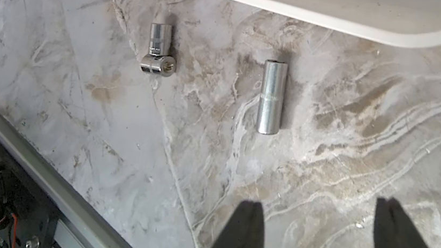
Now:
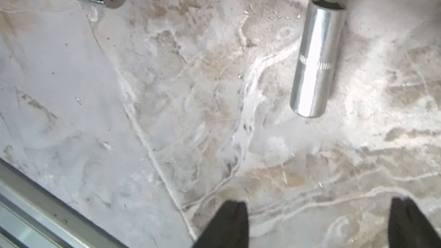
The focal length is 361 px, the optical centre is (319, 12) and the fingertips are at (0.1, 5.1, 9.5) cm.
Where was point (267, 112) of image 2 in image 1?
[247, 141]
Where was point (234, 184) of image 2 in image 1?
[225, 202]
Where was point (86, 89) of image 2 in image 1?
[144, 137]
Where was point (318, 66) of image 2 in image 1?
[271, 98]
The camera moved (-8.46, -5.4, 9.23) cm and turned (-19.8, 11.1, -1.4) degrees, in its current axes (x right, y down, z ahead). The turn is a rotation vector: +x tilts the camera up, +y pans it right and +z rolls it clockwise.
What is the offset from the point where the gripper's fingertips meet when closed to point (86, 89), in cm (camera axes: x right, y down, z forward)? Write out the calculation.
Match in image 1: (144, 137)
Lens distortion: small, but non-square pixels can throw off triangulation
Depth: about 21.8 cm
Right of the camera: about -14.1 cm
Down from the camera: about 4.3 cm
Offset = (right, down, depth) - fingertips = (-14.1, 4.3, 21.8) - (0.1, 5.1, 9.5) = (-14.2, -0.8, 12.3) cm
Between the fingers? no
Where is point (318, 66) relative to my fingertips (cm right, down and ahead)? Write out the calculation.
Match in image 1: (271, 98)
Lens distortion: small
Without the rotation = (271, 98) rotated by (19.8, -11.1, 1.4) degrees = (198, -30)
Disparity in x = 198 - 318 = -120 px
Pixels from centre = 198 - 319 = -121 px
Depth = (focal length * move right - pixels from centre * move ahead) / disparity = (361 * (-8.46) - (-121) * 9.23) / (-120) = (-3054.06 - (-1116.83)) / (-120) = -1937.23 / (-120) = 16.1 cm
Right of the camera: about 0.0 cm
Down from the camera: about 2.2 cm
Offset = (right, down, depth) - fingertips = (0.0, 2.2, 16.1) - (0.1, 5.1, 9.5) = (-0.1, -2.9, 6.6) cm
Between the fingers? no
